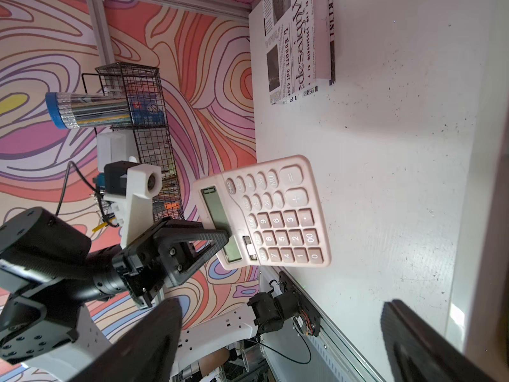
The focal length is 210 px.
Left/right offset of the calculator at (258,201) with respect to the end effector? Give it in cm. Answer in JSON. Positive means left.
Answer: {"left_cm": 3.3}
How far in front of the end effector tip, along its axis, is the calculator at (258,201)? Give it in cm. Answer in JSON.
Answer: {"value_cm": 15.6}
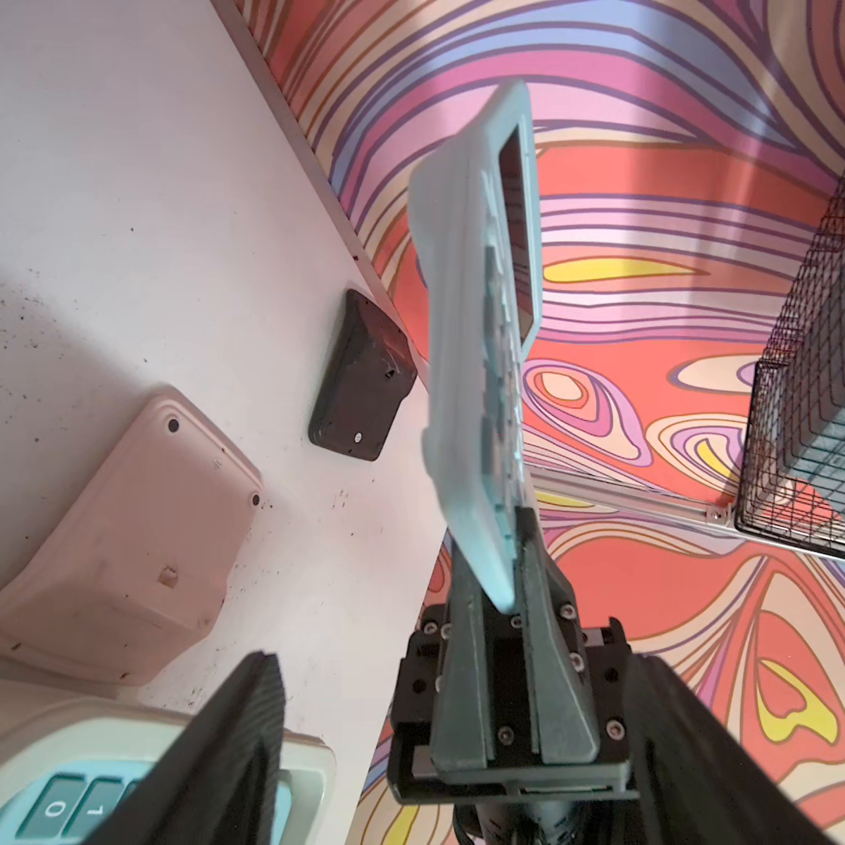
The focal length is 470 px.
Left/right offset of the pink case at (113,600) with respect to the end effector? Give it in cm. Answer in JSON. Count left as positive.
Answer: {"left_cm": 20.1}
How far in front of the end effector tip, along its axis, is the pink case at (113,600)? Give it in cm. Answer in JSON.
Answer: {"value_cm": 12.6}
